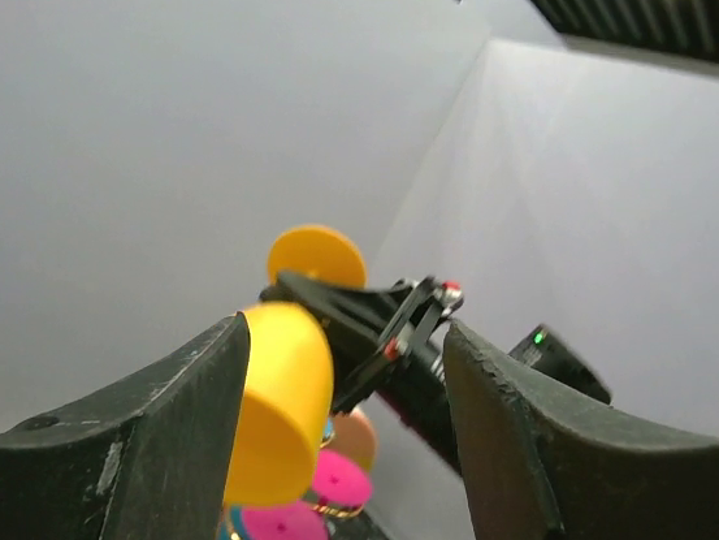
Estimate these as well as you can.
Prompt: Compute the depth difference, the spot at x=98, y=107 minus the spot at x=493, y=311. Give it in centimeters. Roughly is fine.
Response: -26

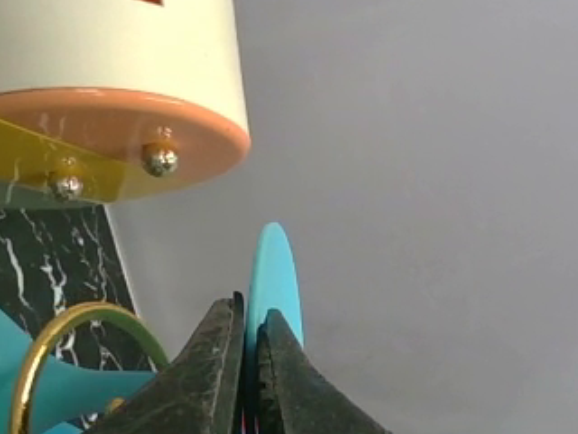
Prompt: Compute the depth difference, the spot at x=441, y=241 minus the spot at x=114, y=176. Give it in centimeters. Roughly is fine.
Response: 19

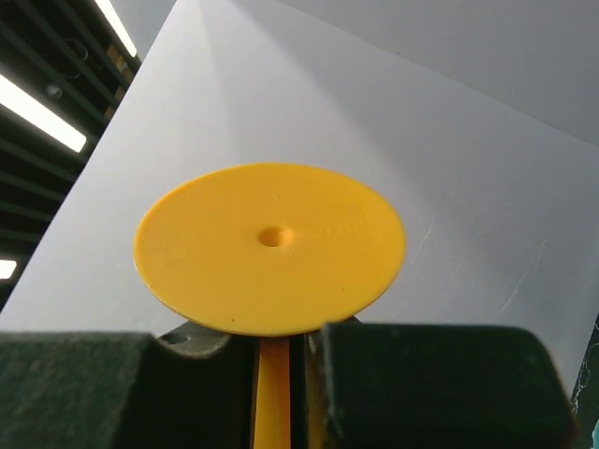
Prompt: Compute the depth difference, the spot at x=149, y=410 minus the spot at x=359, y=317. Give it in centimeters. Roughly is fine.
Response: -62

